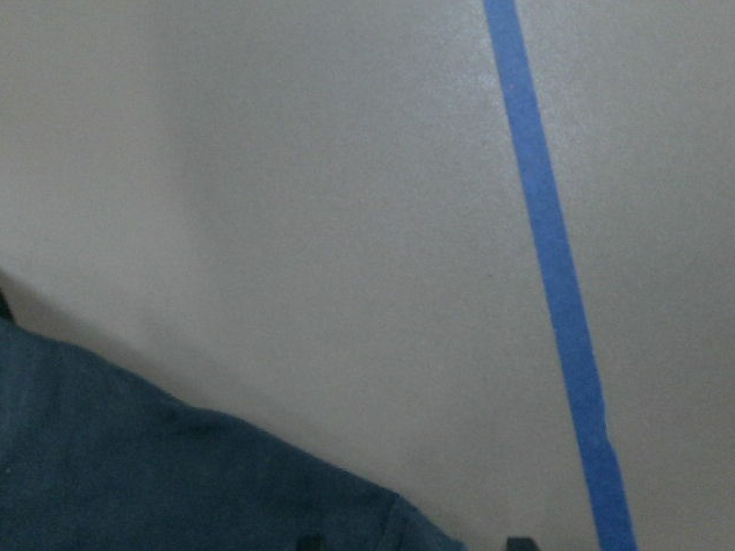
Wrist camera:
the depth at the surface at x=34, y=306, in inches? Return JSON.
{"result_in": 8.1}

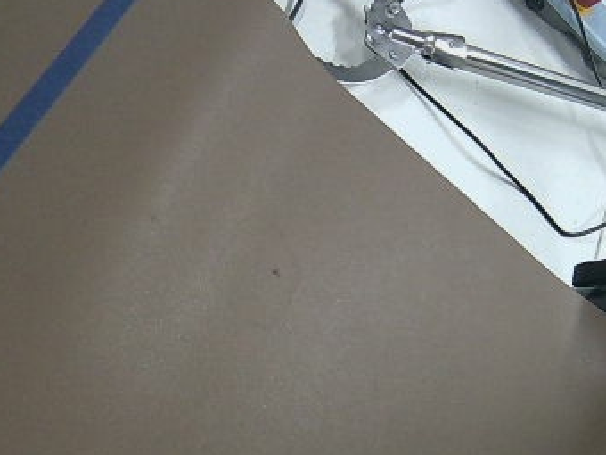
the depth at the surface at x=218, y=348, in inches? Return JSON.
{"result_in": 13.3}

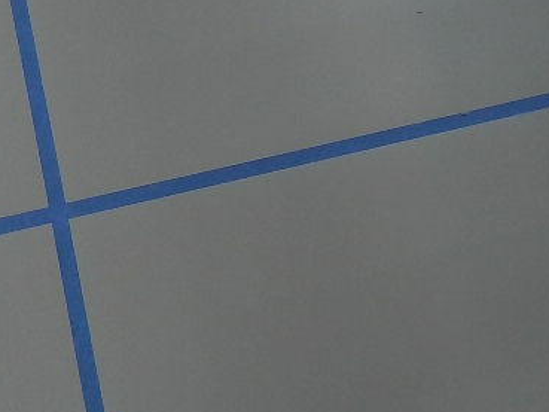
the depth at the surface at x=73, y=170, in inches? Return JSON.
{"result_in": 17.0}

